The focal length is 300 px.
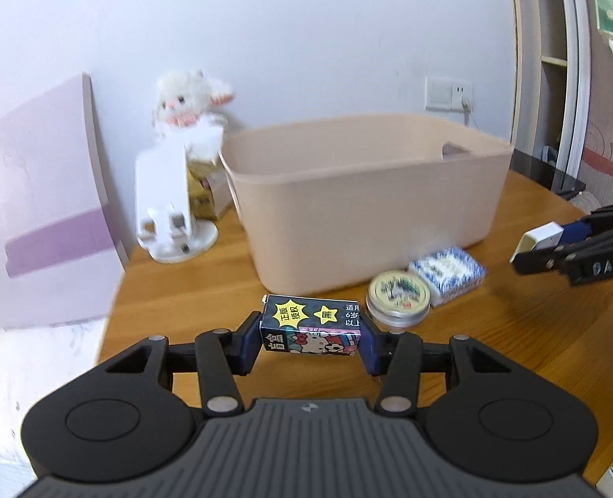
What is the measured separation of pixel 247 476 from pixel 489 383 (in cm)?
6.2

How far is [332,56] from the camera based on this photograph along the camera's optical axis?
54.3 centimetres

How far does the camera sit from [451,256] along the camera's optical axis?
25.7 centimetres

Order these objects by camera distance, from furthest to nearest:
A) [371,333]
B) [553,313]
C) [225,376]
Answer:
[553,313] → [371,333] → [225,376]

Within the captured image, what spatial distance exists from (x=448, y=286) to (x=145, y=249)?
1.166 ft

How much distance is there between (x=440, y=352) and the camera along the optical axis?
93 millimetres

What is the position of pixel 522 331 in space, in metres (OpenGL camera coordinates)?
(0.185, -0.071, -0.196)

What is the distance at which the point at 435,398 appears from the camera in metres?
0.166

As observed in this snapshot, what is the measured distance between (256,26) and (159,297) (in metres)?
0.541

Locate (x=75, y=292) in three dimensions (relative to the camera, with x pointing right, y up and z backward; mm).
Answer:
(-540, -101, -531)

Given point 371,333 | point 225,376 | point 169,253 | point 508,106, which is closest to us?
point 225,376

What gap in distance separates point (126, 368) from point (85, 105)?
60.2 centimetres

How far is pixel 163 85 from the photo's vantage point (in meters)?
0.412

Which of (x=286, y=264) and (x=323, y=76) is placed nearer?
(x=286, y=264)

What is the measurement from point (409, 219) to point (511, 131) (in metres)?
0.889

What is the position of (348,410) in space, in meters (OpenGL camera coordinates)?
(0.009, -0.036, -0.058)

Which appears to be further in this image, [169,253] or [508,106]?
[508,106]

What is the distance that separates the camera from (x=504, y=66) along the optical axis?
626 millimetres

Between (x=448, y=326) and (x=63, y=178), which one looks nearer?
(x=448, y=326)

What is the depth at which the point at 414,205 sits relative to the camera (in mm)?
218

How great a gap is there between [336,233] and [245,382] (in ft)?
0.416

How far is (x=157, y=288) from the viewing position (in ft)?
0.937

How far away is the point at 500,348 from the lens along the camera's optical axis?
18.8cm
